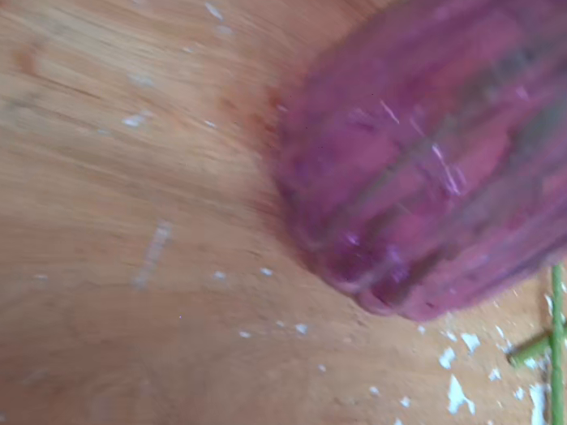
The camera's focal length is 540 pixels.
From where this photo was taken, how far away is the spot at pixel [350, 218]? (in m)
About 0.182 meters.
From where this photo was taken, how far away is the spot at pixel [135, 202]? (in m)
About 0.201 meters.
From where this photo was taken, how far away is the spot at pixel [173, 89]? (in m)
About 0.217 meters.
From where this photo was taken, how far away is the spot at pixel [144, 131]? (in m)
About 0.209 meters.
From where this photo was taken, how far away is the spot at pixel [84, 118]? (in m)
About 0.204 meters.
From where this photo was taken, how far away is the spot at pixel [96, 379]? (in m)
About 0.183 meters.
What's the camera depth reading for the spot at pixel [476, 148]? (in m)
About 0.139 meters.
